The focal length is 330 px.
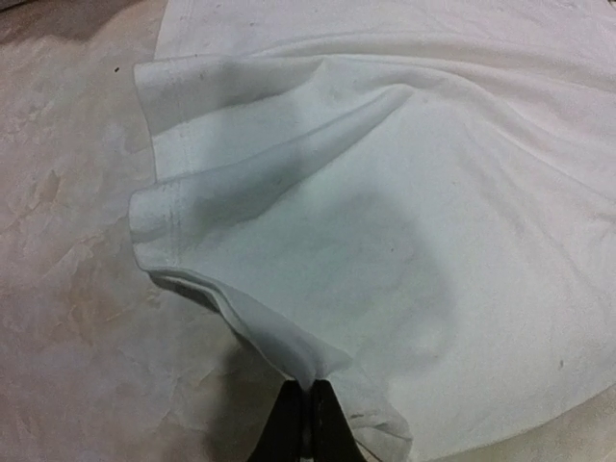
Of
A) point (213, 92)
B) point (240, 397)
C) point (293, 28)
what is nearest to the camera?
point (240, 397)

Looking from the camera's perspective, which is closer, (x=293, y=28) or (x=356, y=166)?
(x=356, y=166)

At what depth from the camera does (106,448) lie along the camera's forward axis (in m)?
0.120

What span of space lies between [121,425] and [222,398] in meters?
0.058

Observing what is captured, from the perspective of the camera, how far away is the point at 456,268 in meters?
0.151

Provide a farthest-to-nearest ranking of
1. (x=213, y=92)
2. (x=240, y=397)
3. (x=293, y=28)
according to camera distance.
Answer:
(x=293, y=28)
(x=213, y=92)
(x=240, y=397)

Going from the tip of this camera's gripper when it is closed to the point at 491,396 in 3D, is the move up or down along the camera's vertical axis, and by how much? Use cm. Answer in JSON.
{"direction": "down", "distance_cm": 3.5}

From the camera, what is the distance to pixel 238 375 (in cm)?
13.5

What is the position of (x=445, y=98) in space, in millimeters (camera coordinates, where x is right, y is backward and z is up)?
(85, -176, 77)

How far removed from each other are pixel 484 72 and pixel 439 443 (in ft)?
0.744

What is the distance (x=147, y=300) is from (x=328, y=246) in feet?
0.295

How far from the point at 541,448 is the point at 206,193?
0.770ft

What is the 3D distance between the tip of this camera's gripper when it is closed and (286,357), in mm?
37

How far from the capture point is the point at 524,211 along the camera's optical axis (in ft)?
0.527

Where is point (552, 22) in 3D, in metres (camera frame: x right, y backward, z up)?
(0.245, -0.216, 0.202)

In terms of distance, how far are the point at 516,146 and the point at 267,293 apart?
0.171 metres

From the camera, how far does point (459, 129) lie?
17.1 centimetres

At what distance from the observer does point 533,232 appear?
15.8 centimetres

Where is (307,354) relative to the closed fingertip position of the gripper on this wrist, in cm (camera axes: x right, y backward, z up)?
(0.0, -3.6, 0.0)

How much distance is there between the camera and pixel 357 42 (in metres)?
0.181

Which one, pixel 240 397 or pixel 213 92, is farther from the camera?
pixel 213 92

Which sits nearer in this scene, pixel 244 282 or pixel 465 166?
pixel 244 282

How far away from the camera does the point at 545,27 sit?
0.693 feet

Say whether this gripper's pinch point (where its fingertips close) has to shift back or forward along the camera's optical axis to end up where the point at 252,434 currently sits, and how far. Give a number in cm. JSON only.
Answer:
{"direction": "back", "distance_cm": 2.9}

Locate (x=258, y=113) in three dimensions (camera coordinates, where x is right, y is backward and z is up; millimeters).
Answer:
(-25, -166, 60)

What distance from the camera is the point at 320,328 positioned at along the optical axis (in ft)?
0.462

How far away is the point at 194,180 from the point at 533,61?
0.263 metres
